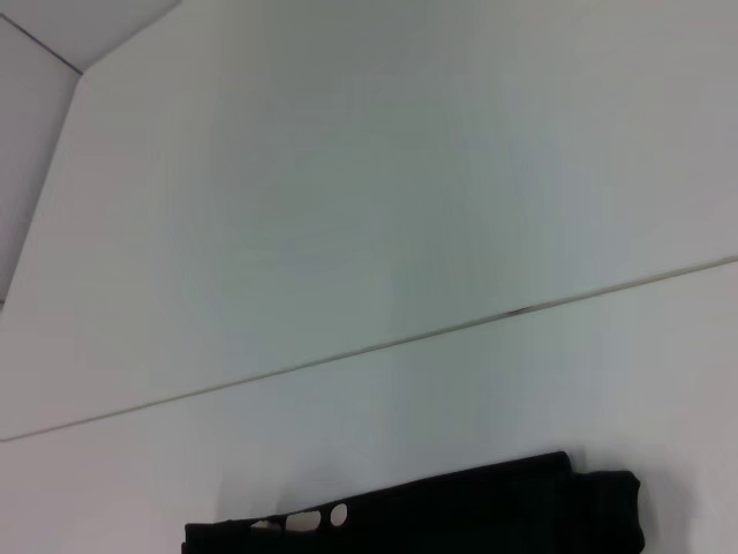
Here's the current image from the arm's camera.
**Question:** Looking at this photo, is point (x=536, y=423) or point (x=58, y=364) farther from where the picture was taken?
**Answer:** The more distant is point (x=58, y=364).

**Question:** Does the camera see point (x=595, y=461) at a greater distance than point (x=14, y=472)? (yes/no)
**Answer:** No.

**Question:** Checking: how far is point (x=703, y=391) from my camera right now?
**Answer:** 0.341 metres or so.

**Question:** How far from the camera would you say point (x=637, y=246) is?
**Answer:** The depth is 0.397 metres.

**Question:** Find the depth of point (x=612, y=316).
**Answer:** That's 0.387 metres.

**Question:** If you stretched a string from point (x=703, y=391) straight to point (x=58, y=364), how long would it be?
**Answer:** Best guess: 0.644 metres.

